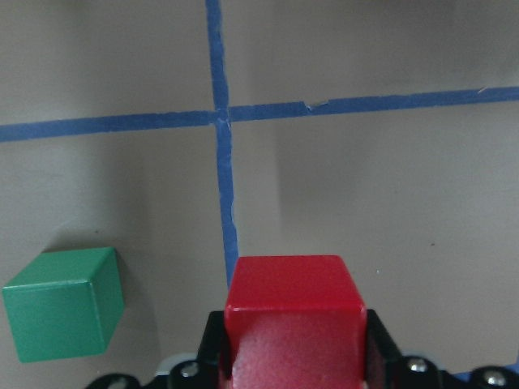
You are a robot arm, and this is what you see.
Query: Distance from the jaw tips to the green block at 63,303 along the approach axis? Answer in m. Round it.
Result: roughly 0.05 m
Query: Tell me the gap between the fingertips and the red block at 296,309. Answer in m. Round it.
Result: roughly 0.03 m
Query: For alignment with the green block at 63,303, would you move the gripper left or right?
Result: left
